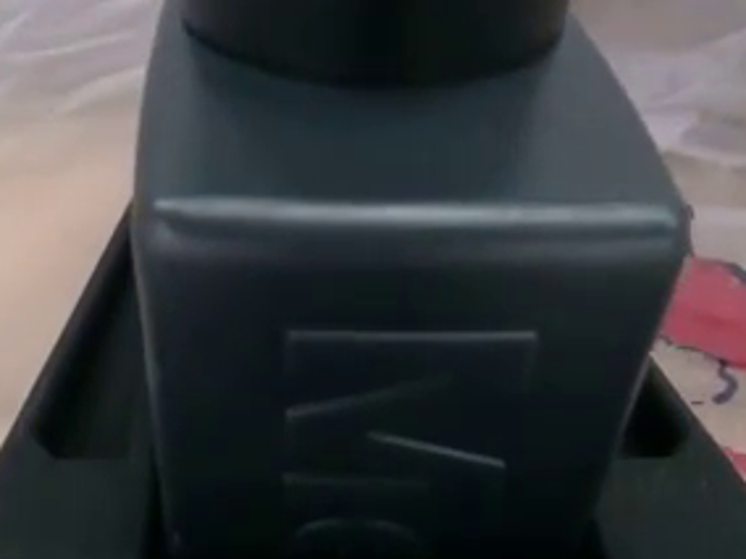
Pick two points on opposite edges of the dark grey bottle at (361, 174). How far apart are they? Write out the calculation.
True size ≈ 3.5 cm
Opposite edges: (137, 174), (665, 174)
Apparent size = 665 − 137 = 528 px
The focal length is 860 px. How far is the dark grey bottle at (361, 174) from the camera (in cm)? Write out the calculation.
Distance = focal length × true size / apparent size = 860 × 3.5 / 528 = 5.7 cm
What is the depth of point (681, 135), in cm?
20.3
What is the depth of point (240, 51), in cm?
6.7
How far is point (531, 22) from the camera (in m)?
0.07
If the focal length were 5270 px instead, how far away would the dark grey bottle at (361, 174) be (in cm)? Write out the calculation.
Distance = focal length × true size / apparent size = 5270 × 3.5 / 528 = 34.9 cm
